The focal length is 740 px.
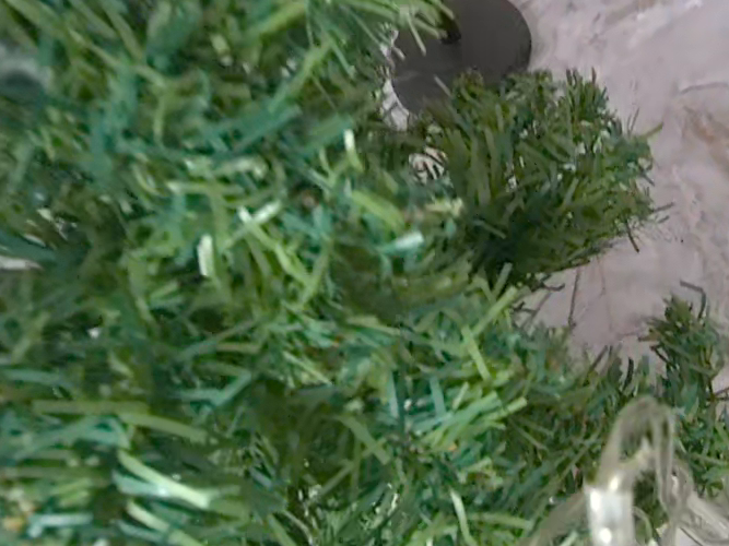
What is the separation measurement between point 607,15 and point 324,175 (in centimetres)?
45.2

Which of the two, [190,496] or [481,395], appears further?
[481,395]

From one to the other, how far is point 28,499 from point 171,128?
0.068 meters

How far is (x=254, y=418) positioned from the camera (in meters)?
0.168

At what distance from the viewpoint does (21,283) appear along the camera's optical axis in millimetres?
181

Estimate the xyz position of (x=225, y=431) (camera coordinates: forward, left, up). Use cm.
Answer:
(16.5, 2.5, -2.9)

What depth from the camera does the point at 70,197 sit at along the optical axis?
17.3cm

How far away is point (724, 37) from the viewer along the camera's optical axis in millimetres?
470

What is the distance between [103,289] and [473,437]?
8.3cm

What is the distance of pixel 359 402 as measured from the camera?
17.8cm

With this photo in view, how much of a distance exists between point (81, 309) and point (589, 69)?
0.430 meters

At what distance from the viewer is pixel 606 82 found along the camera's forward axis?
503 millimetres

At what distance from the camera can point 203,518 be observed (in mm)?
155

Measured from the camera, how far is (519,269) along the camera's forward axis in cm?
25.8

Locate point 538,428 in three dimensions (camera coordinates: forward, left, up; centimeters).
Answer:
(20.2, -4.9, -4.0)

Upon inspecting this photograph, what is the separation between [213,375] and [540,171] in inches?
5.53

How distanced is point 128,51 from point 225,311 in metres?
0.049

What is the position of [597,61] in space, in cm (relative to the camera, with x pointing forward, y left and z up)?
(51.4, -17.0, 14.6)

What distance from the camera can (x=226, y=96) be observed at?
156 mm

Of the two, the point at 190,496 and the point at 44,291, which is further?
the point at 44,291
